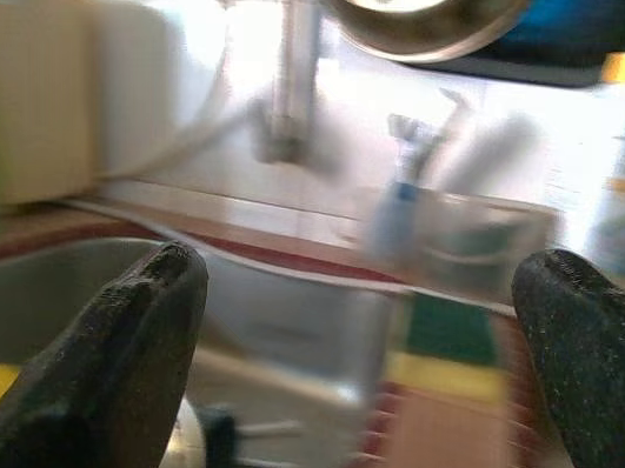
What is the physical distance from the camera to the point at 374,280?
1.571 ft

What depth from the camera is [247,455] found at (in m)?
0.440

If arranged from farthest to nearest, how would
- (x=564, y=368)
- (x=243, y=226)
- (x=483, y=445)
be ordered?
(x=243, y=226), (x=483, y=445), (x=564, y=368)

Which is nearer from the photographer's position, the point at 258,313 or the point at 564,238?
the point at 564,238

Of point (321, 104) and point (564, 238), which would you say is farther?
point (321, 104)

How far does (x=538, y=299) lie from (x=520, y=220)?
1.129 ft

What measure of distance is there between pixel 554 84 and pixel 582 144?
0.094 m

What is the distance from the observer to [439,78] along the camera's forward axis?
493mm

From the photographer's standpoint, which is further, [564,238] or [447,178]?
[447,178]

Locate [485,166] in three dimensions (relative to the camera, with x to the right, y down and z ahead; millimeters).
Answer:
(181, -71, 495)

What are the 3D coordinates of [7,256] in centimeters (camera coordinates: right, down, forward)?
(-29.9, 2.2, 46.7)

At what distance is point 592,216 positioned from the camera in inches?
15.00

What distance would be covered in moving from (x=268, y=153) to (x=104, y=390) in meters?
0.460

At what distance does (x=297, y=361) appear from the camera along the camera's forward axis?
0.524m

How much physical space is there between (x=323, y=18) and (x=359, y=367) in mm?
375

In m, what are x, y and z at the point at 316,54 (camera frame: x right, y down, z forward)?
(0.004, -0.201, 0.534)

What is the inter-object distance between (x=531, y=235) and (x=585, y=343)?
0.365 meters

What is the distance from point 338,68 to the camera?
528 millimetres

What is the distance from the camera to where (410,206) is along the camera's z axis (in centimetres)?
47.0

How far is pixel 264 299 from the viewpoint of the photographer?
0.520 m

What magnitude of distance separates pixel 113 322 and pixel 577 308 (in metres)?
0.073

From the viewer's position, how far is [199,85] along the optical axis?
1.946 feet

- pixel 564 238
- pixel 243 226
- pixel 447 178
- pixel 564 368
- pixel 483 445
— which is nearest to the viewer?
pixel 564 368
